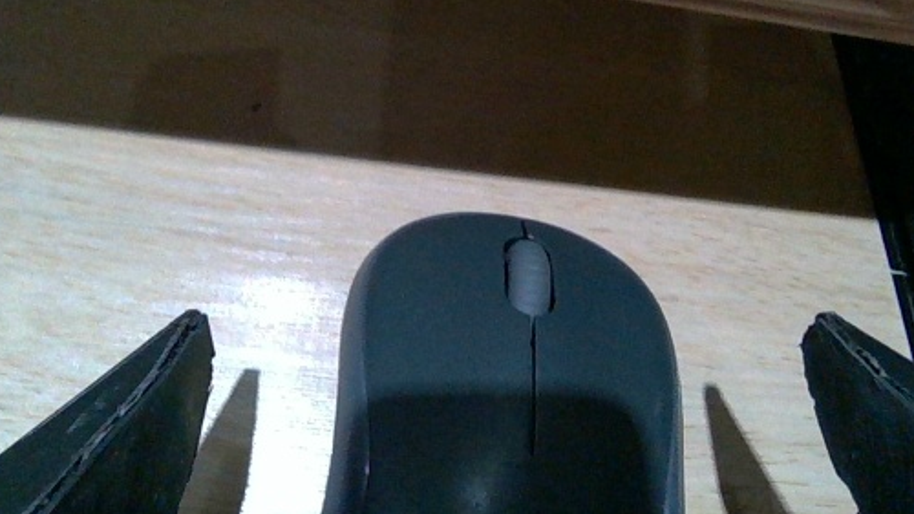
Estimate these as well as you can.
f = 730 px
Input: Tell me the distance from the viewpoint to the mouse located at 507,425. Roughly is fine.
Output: 10 cm
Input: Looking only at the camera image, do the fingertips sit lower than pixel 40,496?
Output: no
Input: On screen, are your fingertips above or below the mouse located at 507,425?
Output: above
